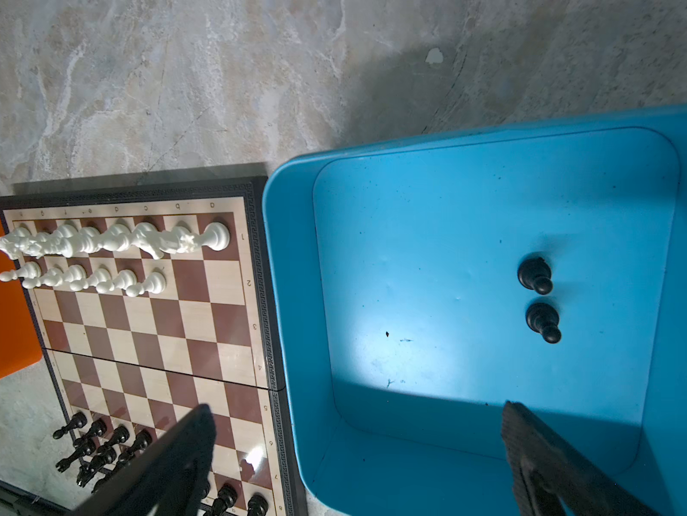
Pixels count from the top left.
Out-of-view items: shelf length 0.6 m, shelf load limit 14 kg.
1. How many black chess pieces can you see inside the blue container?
There are two black chess pieces inside the blue container.
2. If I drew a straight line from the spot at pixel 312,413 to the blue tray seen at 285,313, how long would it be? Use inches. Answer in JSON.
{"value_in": 2.9}
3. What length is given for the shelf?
The shelf's length is given as 0.6 m.
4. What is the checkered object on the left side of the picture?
A chessboard
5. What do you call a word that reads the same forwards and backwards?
A word that reads the same forwards and backwards is called a palindrome.
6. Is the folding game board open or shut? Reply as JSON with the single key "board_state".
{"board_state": "open"}
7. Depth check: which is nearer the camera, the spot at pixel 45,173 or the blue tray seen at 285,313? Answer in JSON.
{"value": "blue tray seen at 285,313"}
